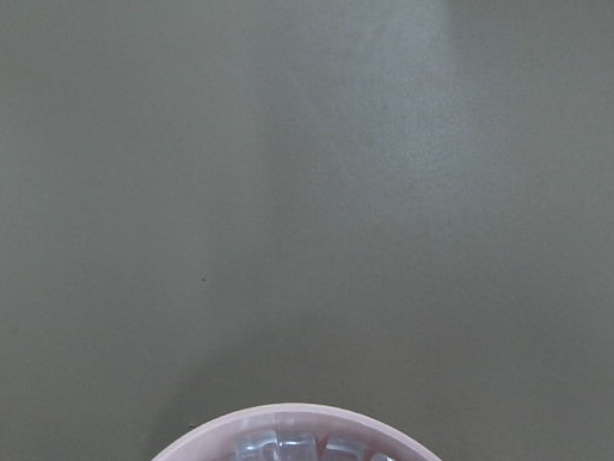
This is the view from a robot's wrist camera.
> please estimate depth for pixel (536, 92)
36.8 cm
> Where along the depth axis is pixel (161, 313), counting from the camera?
37.8 cm
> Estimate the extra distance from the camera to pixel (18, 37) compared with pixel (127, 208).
6.8 cm
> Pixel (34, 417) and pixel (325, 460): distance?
21.8 cm
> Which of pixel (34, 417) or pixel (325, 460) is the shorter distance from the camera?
pixel (325, 460)
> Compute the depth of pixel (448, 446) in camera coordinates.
31.8 cm
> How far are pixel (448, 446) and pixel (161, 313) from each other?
20.4 cm
